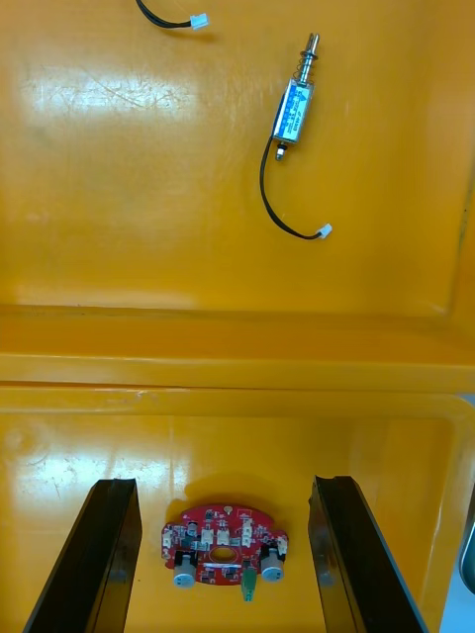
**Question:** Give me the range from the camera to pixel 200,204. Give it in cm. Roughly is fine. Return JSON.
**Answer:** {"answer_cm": 23}

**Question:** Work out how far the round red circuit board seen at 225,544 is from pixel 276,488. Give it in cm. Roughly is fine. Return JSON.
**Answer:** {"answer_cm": 5}

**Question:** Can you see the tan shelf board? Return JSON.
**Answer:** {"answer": false}

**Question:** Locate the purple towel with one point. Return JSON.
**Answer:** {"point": null}

